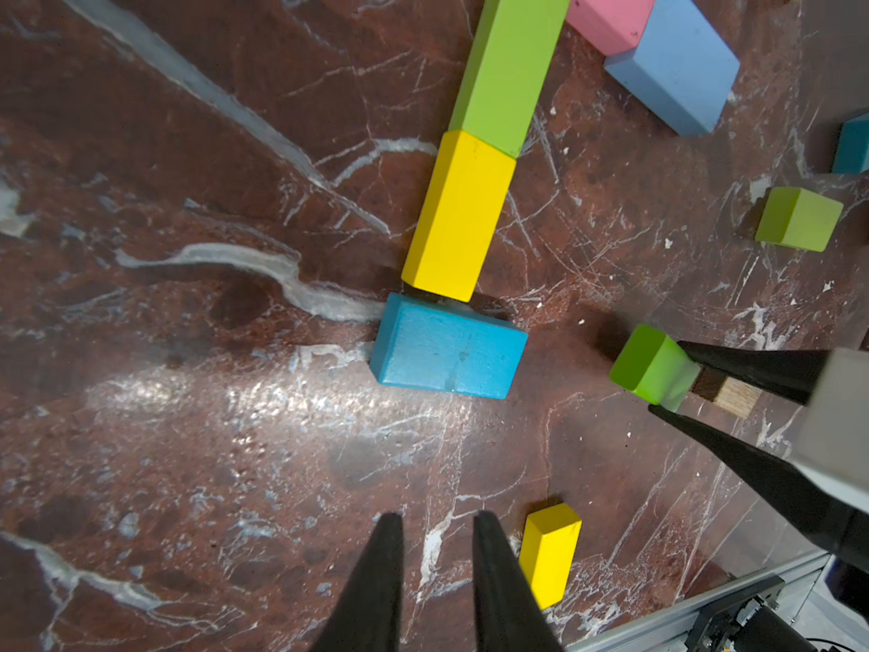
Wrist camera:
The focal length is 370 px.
Prompt: How far must the end effector travel sideways and vertically to aim directly at the yellow block @ (471, 175)?
[A] right 0.01 m; up 0.07 m [B] right 0.01 m; down 0.07 m
Response: A

Prompt: The distance from the gripper fingertips to the pale blue block @ (442, 349) is what?
[A] 0.03 m [B] 0.06 m
Response: B

Prompt: In the approach direction, what's the distance between the fingertips and the green block @ (518, 28)?
[A] 0.12 m [B] 0.05 m [C] 0.08 m
Response: C

Prompt: Give the depth of the yellow block @ (471, 175) relative to the camera.
[A] 0.21 m [B] 0.35 m [C] 0.12 m [D] 0.07 m
Response: C

Prompt: Tell me if the green block @ (518, 28) is further right than the fingers.
[A] No [B] Yes
Response: B

